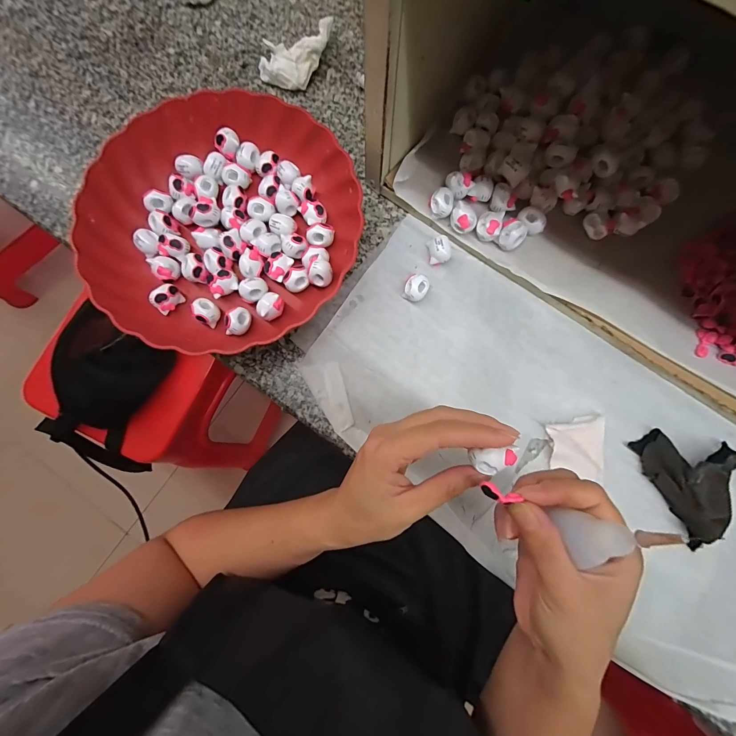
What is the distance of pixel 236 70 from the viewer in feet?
1.255

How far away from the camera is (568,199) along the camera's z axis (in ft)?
1.005

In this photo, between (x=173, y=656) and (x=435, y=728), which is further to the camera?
(x=435, y=728)

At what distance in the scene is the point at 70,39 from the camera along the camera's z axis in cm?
40.0

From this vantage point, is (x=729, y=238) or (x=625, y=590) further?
(x=729, y=238)

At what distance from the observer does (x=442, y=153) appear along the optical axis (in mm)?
339

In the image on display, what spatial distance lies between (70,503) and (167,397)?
1804 millimetres

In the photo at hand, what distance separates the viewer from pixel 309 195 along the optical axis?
1.076ft

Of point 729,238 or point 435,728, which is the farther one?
point 729,238

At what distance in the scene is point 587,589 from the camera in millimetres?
175

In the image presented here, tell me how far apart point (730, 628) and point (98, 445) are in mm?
826

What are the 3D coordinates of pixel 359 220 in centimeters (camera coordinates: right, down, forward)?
(-0.7, -12.8, 29.0)

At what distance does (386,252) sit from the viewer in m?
0.332

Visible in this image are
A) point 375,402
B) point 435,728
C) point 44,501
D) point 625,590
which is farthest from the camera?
point 44,501

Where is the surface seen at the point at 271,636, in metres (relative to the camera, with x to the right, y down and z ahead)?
(-0.059, 0.165, 0.206)

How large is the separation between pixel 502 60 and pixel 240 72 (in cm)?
28.5

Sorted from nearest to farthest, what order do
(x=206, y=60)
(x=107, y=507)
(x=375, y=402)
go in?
1. (x=375, y=402)
2. (x=206, y=60)
3. (x=107, y=507)

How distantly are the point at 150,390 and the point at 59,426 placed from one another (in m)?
0.153

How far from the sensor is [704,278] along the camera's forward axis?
1.000ft

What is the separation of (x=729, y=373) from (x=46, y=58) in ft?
2.614

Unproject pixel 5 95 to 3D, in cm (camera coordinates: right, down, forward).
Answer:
(-42.4, -32.0, 39.4)

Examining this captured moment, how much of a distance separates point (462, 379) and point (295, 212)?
23.0cm

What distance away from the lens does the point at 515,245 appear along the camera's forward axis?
0.306 metres
